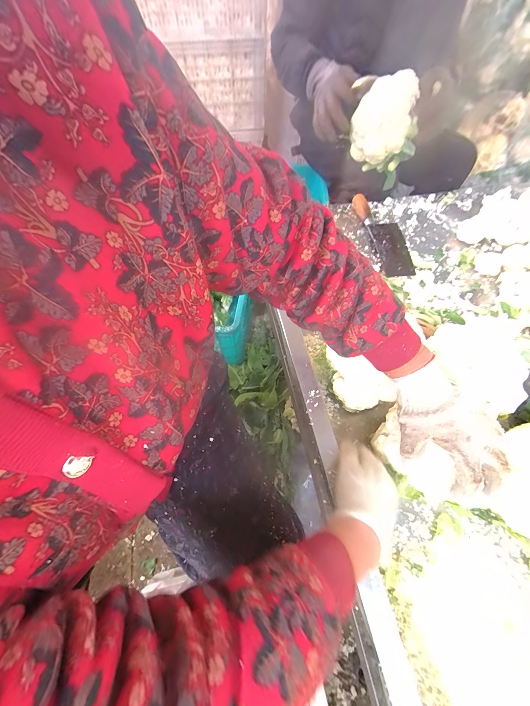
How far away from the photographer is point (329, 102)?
62.3cm

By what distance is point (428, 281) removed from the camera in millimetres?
658

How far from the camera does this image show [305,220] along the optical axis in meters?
0.269

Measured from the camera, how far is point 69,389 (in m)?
0.167

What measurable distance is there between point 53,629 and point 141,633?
5.5cm

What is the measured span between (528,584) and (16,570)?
628 millimetres

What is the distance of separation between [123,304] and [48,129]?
0.088m

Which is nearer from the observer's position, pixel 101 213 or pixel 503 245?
pixel 101 213

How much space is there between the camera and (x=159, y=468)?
21.9cm

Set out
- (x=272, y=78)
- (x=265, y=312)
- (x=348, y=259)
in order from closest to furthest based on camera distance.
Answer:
1. (x=348, y=259)
2. (x=265, y=312)
3. (x=272, y=78)

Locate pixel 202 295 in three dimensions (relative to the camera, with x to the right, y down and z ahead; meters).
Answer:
(-0.048, -0.044, 0.206)

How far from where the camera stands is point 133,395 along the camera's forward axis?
0.186 m

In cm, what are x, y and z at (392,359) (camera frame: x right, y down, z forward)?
(15.7, 0.8, 33.1)

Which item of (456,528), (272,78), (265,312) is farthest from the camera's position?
(272,78)

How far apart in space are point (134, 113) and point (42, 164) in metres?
0.050

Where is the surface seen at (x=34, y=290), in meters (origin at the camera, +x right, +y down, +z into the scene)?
(-0.116, -0.031, 0.136)

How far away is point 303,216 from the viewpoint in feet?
0.883

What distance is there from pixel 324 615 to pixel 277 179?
0.371 meters

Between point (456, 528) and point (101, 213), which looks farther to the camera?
point (456, 528)

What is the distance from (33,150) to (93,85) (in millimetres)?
40

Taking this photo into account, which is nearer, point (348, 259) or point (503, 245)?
point (348, 259)

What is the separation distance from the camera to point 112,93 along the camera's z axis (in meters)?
0.121

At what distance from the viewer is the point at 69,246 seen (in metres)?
0.145
